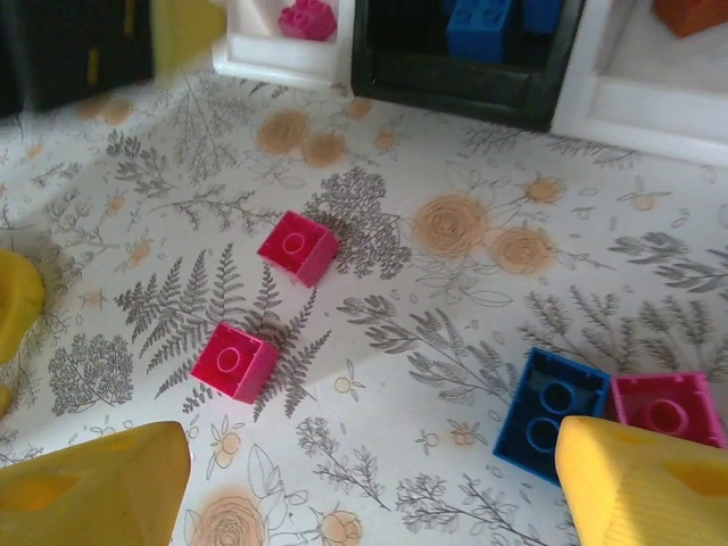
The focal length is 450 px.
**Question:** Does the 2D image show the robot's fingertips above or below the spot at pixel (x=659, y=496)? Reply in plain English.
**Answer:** In the 2D image, the robot's fingertips are above the spot at pixel (x=659, y=496).

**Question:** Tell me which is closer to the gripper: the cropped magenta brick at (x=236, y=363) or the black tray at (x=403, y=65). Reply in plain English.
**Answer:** Considering the cropped magenta brick at (x=236, y=363) and the black tray at (x=403, y=65), the one nearest the gripper tips turns out to be the cropped magenta brick.

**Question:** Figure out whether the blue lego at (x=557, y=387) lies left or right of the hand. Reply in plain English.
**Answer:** In this image, the blue lego at (x=557, y=387) sits on the gripper's right.

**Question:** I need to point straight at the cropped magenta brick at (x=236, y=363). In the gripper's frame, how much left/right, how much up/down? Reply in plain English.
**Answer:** Aligning the claw with the cropped magenta brick at (x=236, y=363) in the tool frame takes 6.9 cm to the left and 6.9 cm down.

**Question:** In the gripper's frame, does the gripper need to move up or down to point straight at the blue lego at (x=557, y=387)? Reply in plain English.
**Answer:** In the gripper's frame, the vertical direction toward the blue lego at (x=557, y=387) is down.

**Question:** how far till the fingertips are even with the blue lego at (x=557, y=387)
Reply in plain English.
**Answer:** Ignoring sideways offset, the blue lego at (x=557, y=387) is ahead of the fingertips along the tool axis by 7.5 cm.

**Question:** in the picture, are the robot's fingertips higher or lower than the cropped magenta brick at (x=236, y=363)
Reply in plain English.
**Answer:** The robot's fingertips are lower in the picture.

